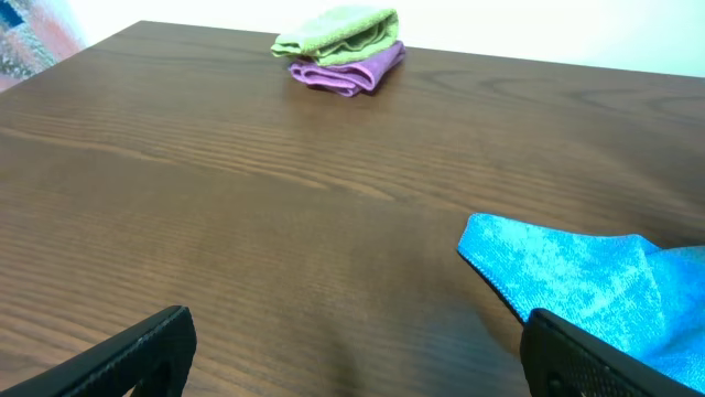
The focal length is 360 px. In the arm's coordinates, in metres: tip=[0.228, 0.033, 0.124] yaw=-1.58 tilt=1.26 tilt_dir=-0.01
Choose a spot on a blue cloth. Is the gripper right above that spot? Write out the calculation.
Blue cloth: at (620, 286)
Going straight down, the gripper lands: below the image
Gap right in the image: about 0.191 m
Gap up in the image: about 0.094 m
Image right, in the arm's axes = (cos(yaw), sin(yaw)) = (cos(-1.58), sin(-1.58)) = (-0.009, -1.000)
Image up, in the arm's axes = (-sin(yaw), cos(yaw)) = (1.000, -0.009)
Move = gap right * image right + gap up * image up = 0.191 * (-0.009, -1.000) + 0.094 * (1.000, -0.009) = (0.092, -0.192) m
Goal = tip + move = (0.228, 0.033) + (0.092, -0.192) = (0.320, -0.159) m
Length of the move = sqrt(0.092^2 + (-0.192)^2) = 0.213 m
Lined up (within 0.02 m)? 0.213 >= 0.02, so no
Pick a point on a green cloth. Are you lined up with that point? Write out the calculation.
Green cloth: at (354, 32)
Going straight down, the gripper lands: below the image
Gap right in the image: about -0.002 m
Gap up in the image: about 0.413 m
Image right, in the arm's axes = (cos(yaw), sin(yaw)) = (cos(-1.58), sin(-1.58)) = (-0.009, -1.000)
Image up, in the arm's axes = (-sin(yaw), cos(yaw)) = (1.000, -0.009)
Move = gap right * image right + gap up * image up = -0.002 * (-0.009, -1.000) + 0.413 * (1.000, -0.009) = (0.413, -0.002) m
Goal = tip + move = (0.228, 0.033) + (0.413, -0.002) = (0.641, 0.031) m
Length of the move = sqrt(0.413^2 + (-0.002)^2) = 0.413 m
Lined up (within 0.02 m)? 0.413 >= 0.02, so no
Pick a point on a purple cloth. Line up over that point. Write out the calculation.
Purple cloth: at (346, 78)
Going straight down, the gripper lands: below the image
Gap right in the image: about -0.009 m
Gap up in the image: about 0.373 m
Image right, in the arm's axes = (cos(yaw), sin(yaw)) = (cos(-1.58), sin(-1.58)) = (-0.009, -1.000)
Image up, in the arm's axes = (-sin(yaw), cos(yaw)) = (1.000, -0.009)
Move = gap right * image right + gap up * image up = -0.009 * (-0.009, -1.000) + 0.373 * (1.000, -0.009) = (0.373, 0.006) m
Goal = tip + move = (0.228, 0.033) + (0.373, 0.006) = (0.601, 0.039) m
Length of the move = sqrt(0.373^2 + 0.006^2) = 0.373 m
Lined up to begin with (within 0.02 m)? 0.373 >= 0.02, so no
